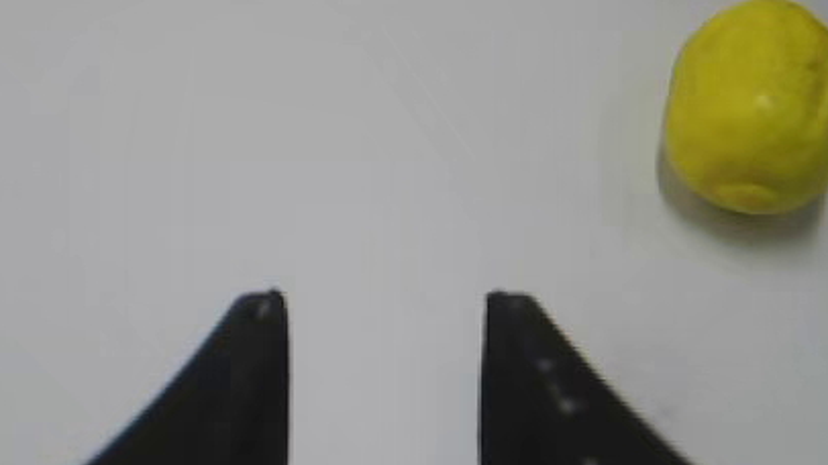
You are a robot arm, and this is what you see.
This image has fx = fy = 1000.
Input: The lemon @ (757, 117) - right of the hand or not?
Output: yes
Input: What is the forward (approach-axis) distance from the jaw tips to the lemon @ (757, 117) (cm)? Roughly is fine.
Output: 23 centimeters from the fingertips.
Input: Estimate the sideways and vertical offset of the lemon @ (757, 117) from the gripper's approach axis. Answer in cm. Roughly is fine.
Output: Move 13 centimeters right and 6 centimeters down.
